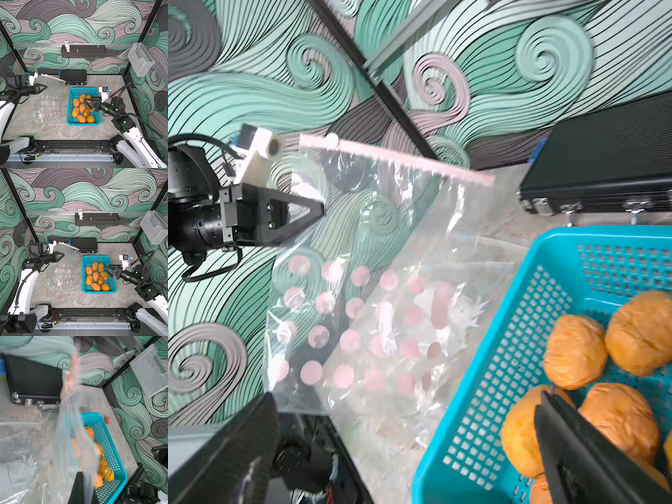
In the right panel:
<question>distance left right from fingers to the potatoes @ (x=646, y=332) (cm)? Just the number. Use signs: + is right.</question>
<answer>24</answer>
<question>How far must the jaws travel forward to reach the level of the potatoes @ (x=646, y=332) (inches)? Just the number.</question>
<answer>6</answer>
